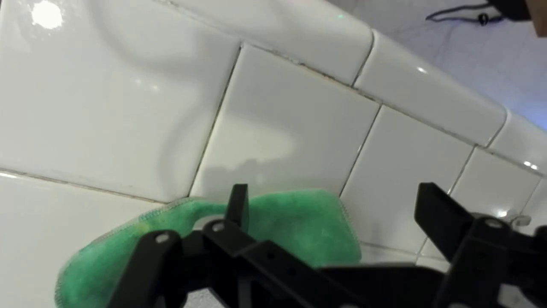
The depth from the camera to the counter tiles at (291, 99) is 8 inches.
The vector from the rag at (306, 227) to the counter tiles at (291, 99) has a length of 4 inches.
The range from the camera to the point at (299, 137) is 9 inches.
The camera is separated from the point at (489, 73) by 53 inches.
